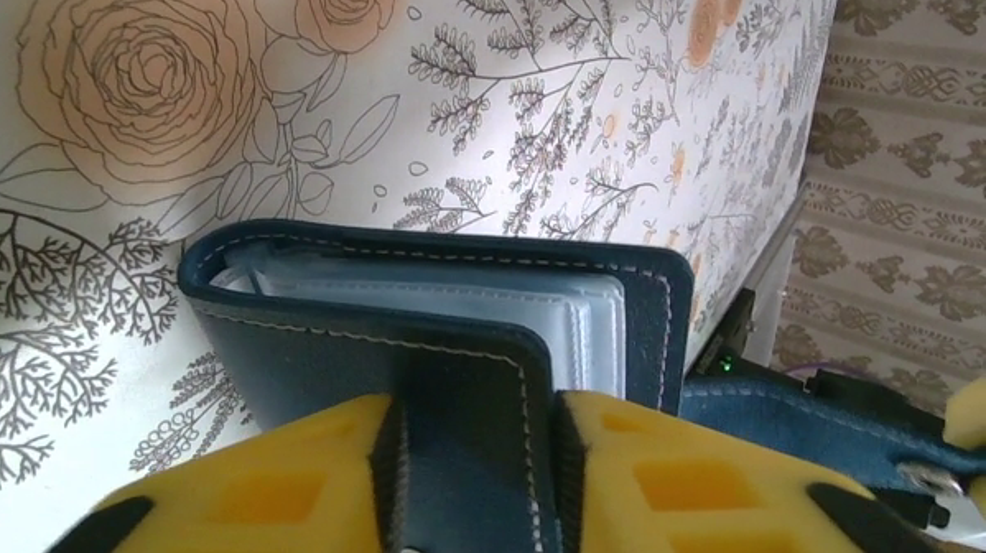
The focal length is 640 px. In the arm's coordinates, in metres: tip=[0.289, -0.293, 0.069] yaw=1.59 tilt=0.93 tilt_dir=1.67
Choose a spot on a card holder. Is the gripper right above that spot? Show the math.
Card holder: pixel (321, 316)
Going straight down, the gripper lands at: (477, 420)
Offset right in the picture ≈ -0.013 m
Offset up in the picture ≈ 0.018 m
Picture right, in the arm's axes = (cos(yaw), sin(yaw)) = (cos(1.59), sin(1.59)) = (-0.019, 1.000)
Picture up, in the arm's axes = (-sin(yaw), cos(yaw)) = (-1.000, -0.019)
Move = offset right · picture right + offset up · picture up = -0.013 · (-0.019, 1.000) + 0.018 · (-1.000, -0.019) = (-0.018, -0.013) m
Goal = tip + move = (0.289, -0.293) + (-0.018, -0.013) = (0.271, -0.306) m
Distance to move = √((-0.018)² + (-0.013)²) = 0.022 m
Lined up (within 0.02 m)? 0.022 ≥ 0.02, so no
